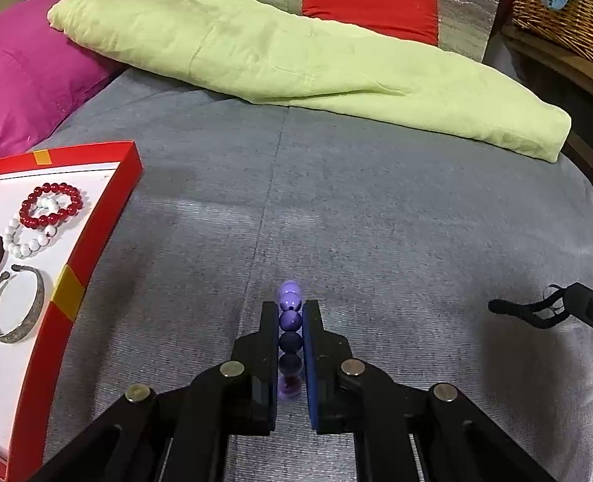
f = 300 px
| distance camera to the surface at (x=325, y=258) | 20.8 cm |
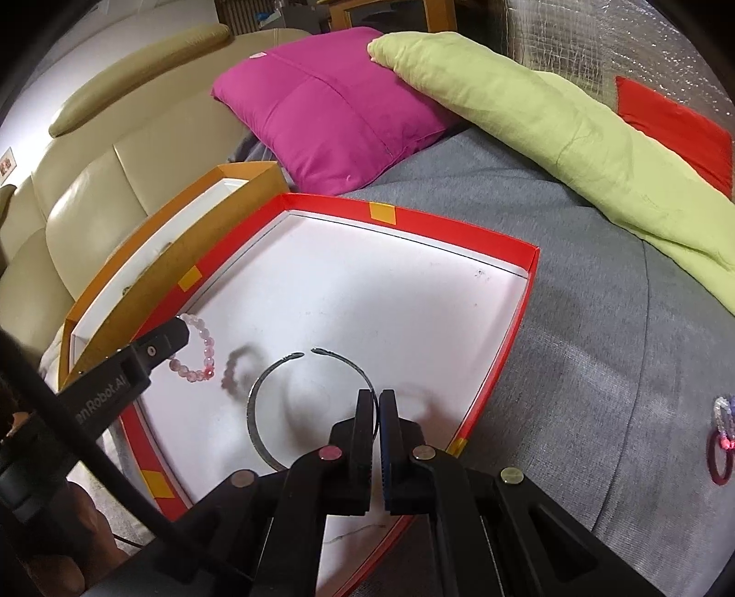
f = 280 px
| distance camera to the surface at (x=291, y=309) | 20.4 cm |
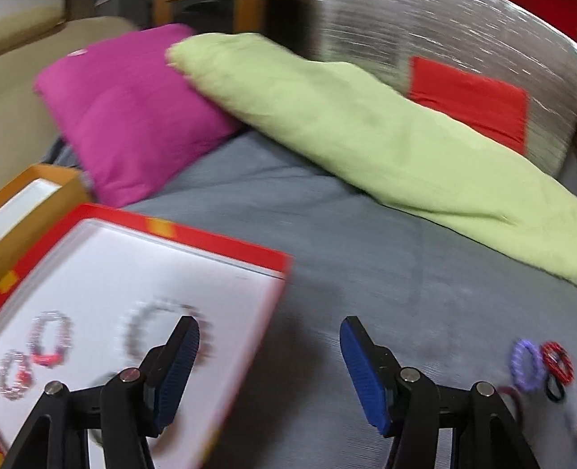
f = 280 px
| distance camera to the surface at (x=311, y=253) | 26.7 cm |
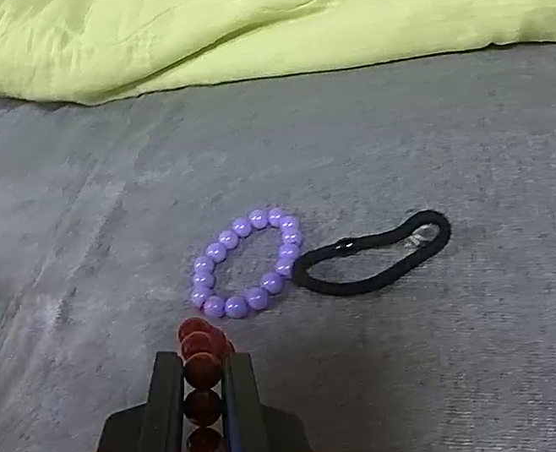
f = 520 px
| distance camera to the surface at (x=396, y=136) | 28.1 cm |
